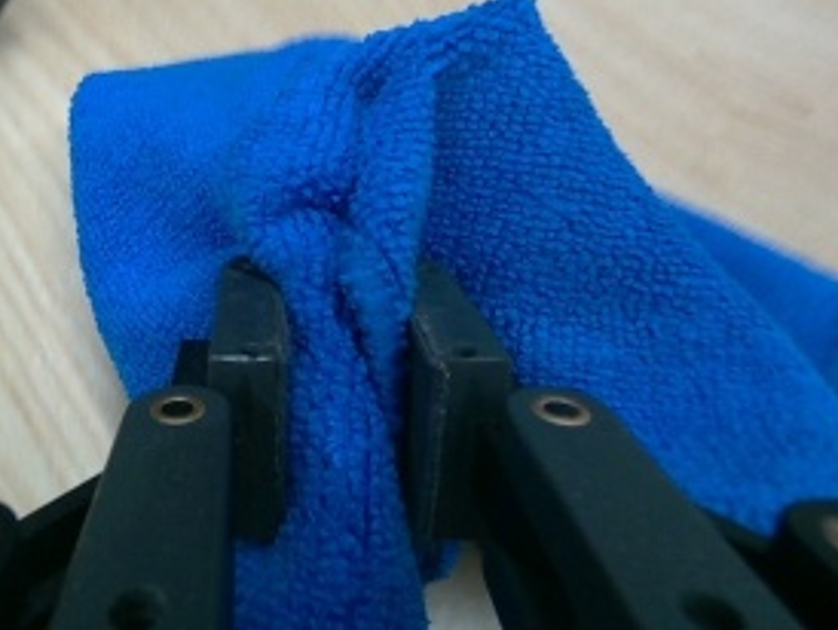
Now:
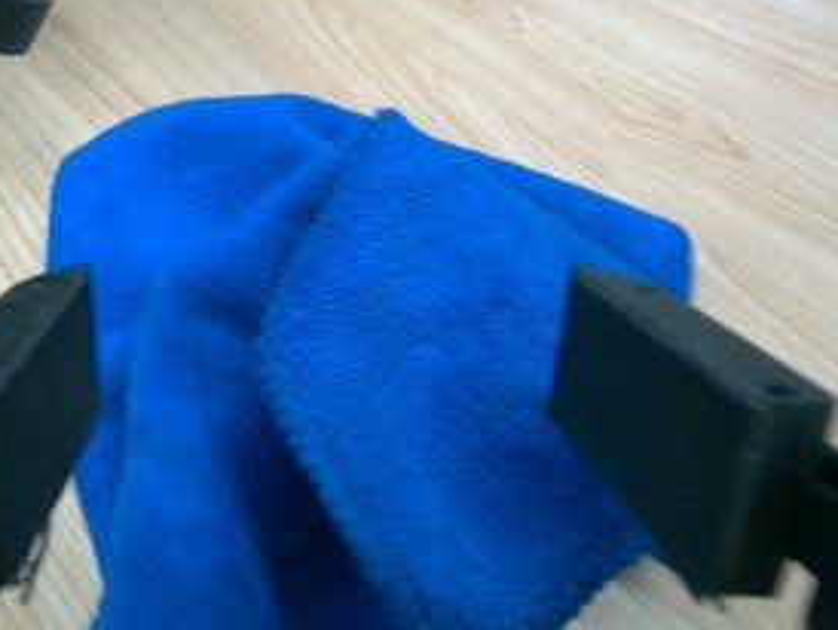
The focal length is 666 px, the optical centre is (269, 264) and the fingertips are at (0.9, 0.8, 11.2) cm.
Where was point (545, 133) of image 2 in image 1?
[639, 126]
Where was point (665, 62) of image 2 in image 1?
[786, 37]
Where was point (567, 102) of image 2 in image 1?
[663, 85]
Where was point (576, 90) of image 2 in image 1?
[674, 69]
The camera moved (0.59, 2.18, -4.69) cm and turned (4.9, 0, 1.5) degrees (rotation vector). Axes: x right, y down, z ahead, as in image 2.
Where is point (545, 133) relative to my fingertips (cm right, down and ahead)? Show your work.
Match in image 1: (639, 126)
Lens distortion: small
Without the rotation = (639, 126) rotated by (-4.9, 0, -1.5) degrees = (631, 175)
Parallax in x = 631 - 545 = 86 px
Pixels from centre = 631 - 269 = 362 px
Depth = (focal length * move right - pixels from centre * move ahead) / parallax = (666 * 0.59 - 362 * (-4.69)) / 86 = (392.94 - (-1697.78)) / 86 = 2090.72 / 86 = 24.3 cm
Right of the camera = (x - centre x) * depth / focal length = (545 - 269) * 24.3 / 666 = 10.1 cm
Down from the camera = (y - centre y) * depth / focal length = (133 - 264) * 24.3 / 666 = -4.8 cm
Offset = (right, down, depth) - fingertips = (10.1, -4.8, 24.3) - (0.9, 0.8, 11.2) = (9.2, -5.6, 13.1) cm
If I closed now, would that point be between the fingertips? no
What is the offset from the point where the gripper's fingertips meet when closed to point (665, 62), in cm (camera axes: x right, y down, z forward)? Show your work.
Match in image 1: (786, 37)
Lens distortion: small
Without the rotation = (786, 37) rotated by (-4.9, 0, -1.5) degrees = (768, 86)
Parallax in x = 768 - 665 = 103 px
Pixels from centre = 768 - 269 = 499 px
Depth = (focal length * move right - pixels from centre * move ahead) / parallax = (666 * 0.59 - 499 * (-4.69)) / 103 = (392.94 - (-2340.31)) / 103 = 2733.25 / 103 = 26.5 cm
Right of the camera ~ 15.9 cm
Down from the camera ~ -8.1 cm
Offset = (right, down, depth) - fingertips = (15.9, -8.1, 26.5) - (0.9, 0.8, 11.2) = (15.0, -8.9, 15.3) cm
If I closed now, would that point be between the fingertips? no
